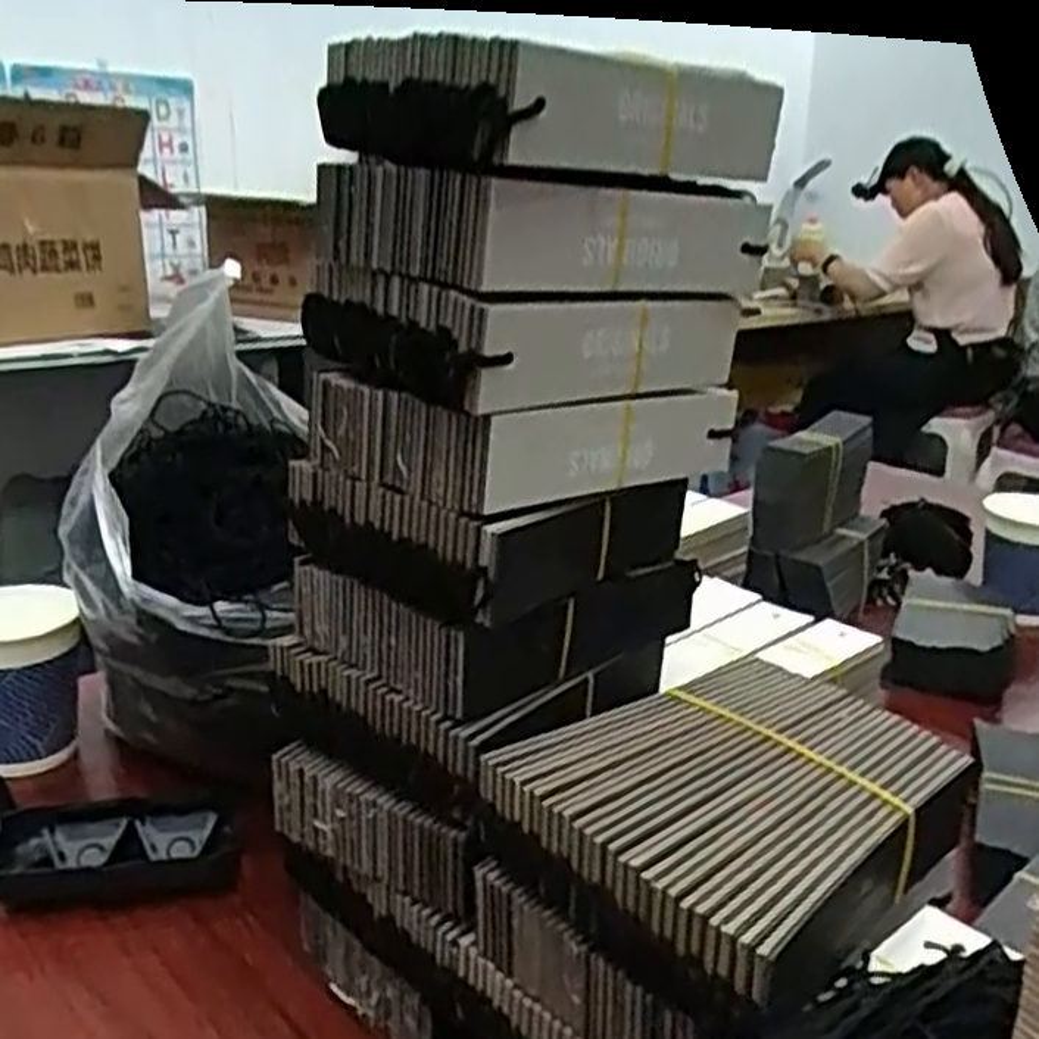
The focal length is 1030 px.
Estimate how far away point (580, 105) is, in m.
0.334
